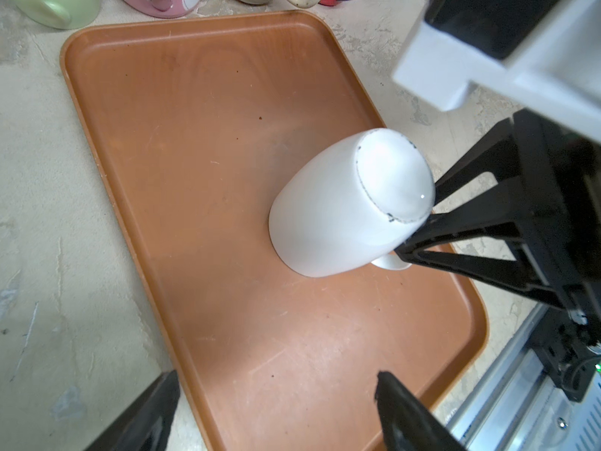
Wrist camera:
Name the horizontal side of the white mug near (355, 201), as seen in the picture, where the gripper is.
left
To reach the white mug near (355, 201), which is stationary, would the tray near (210, 104) move closer to the camera or farther from the camera?
closer
Is the white mug near (355, 201) supposed to come closer to the camera or go farther from the camera to get to the pale green mug near (75, 16)?
farther
Moving the pale green mug near (75, 16) toward the white mug near (355, 201): is that a move to the left or to the right in this view?
right
